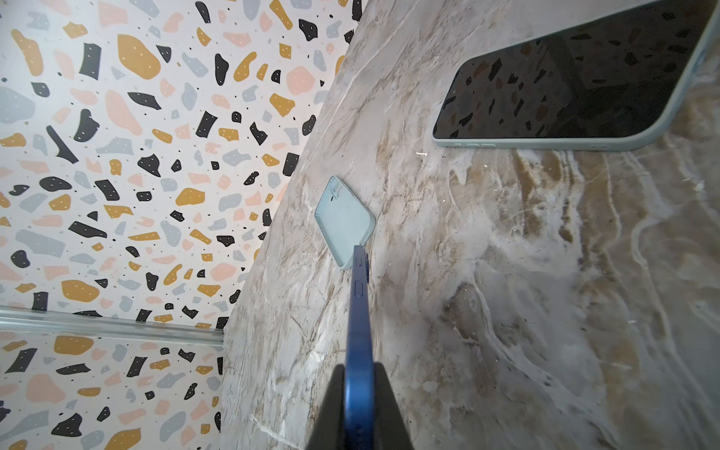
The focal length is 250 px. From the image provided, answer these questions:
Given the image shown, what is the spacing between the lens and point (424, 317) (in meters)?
0.20

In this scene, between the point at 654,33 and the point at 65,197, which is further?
the point at 65,197

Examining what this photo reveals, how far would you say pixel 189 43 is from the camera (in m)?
0.48

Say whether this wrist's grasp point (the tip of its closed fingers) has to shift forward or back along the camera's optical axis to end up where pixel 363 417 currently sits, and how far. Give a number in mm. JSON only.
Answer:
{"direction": "back", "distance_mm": 28}

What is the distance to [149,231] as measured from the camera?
0.58 meters

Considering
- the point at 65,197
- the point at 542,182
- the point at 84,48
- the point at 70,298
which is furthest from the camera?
the point at 70,298

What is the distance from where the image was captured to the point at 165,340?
0.68 m

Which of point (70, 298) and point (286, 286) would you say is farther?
point (70, 298)

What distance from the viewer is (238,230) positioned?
0.66m

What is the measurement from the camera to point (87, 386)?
52.5 centimetres

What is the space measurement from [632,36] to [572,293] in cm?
13.7

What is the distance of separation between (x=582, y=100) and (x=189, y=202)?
0.68 meters

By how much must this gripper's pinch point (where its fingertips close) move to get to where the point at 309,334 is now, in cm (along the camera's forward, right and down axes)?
(24.2, -6.2, 7.5)

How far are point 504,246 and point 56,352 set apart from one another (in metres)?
0.86

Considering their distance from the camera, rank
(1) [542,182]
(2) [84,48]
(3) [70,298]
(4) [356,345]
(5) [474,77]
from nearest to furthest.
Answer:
(4) [356,345] < (1) [542,182] < (5) [474,77] < (2) [84,48] < (3) [70,298]

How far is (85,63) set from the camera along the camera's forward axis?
0.44 m

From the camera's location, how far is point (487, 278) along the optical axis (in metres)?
0.17

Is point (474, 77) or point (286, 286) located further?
point (286, 286)

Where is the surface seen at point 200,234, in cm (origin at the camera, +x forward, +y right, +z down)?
(63.0, -38.8, 0.2)

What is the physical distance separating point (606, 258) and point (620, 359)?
44mm

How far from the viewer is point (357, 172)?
13.91 inches

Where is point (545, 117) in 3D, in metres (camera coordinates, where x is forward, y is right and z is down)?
(0.163, 0.122, -0.071)

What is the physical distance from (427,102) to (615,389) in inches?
10.17

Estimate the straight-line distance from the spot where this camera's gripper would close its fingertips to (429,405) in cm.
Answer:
11.5

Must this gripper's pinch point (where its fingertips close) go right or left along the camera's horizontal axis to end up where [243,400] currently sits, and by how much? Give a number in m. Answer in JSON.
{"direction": "left", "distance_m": 0.203}

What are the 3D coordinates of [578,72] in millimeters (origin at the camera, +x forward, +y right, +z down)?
(155, 137, -93)

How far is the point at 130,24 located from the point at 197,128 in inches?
6.77
